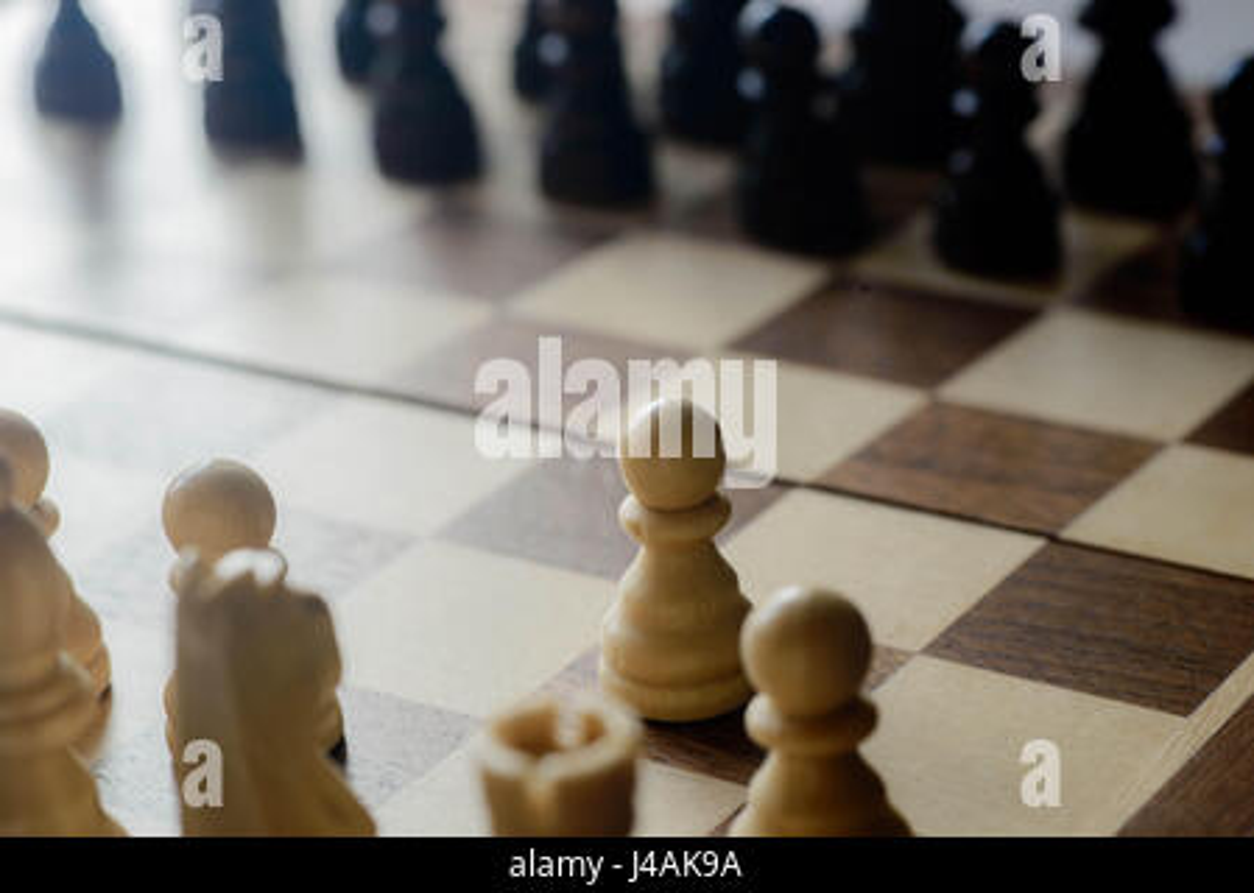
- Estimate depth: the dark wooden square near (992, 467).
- 51.6 centimetres
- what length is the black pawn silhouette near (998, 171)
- 4.1 centimetres
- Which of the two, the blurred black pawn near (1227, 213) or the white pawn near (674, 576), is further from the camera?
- The blurred black pawn
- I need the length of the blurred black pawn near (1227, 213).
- 4.1 centimetres
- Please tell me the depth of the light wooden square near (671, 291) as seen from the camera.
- 58.6 centimetres
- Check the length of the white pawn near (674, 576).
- 4.0 centimetres
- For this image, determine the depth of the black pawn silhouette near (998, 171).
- 58.8 centimetres
